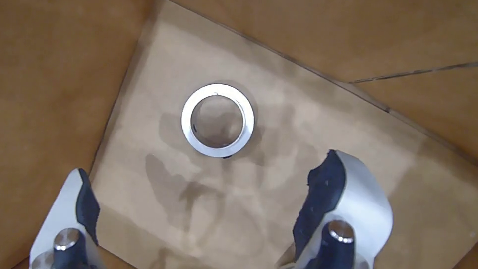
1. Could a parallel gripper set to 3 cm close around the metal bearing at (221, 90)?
no
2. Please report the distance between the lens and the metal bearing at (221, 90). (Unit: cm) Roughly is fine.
Its depth is about 15 cm.
